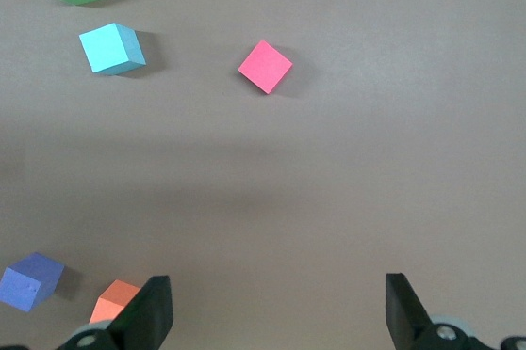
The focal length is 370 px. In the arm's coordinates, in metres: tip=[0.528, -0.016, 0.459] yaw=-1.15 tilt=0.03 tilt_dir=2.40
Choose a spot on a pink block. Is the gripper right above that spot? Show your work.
Pink block: pixel (265, 67)
Where the gripper would land: (302, 147)
Offset right in the image ≈ -0.051 m
Offset up in the image ≈ 0.129 m
Image right, in the arm's axes = (cos(yaw), sin(yaw)) = (cos(-1.15), sin(-1.15)) = (0.408, -0.913)
Image up, in the arm's axes = (-sin(yaw), cos(yaw)) = (0.913, 0.408)
Move = offset right × image right + offset up × image up = -0.051 × (0.408, -0.913) + 0.129 × (0.913, 0.408) = (0.097, 0.099) m
Goal = tip + move = (0.528, -0.016) + (0.097, 0.099) = (0.625, 0.083) m
Distance to move = √(0.097² + 0.099²) = 0.139 m
Lined up (within 0.02 m)? 0.139 ≥ 0.02, so no
